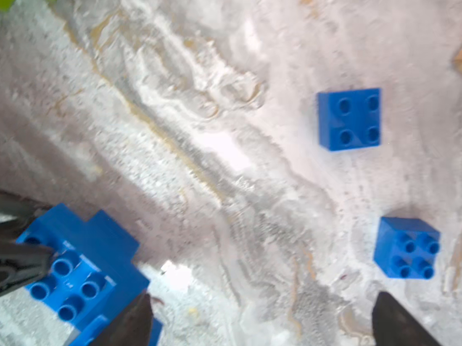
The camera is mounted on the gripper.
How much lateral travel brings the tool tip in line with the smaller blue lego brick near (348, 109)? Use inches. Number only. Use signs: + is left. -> -1.9
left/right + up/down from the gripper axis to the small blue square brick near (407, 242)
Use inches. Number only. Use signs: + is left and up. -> -3.6, -1.5
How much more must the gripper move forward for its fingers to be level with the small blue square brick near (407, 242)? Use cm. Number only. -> 7.0
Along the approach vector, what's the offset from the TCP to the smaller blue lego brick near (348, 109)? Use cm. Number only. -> 8.6
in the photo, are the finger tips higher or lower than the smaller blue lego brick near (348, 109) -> lower
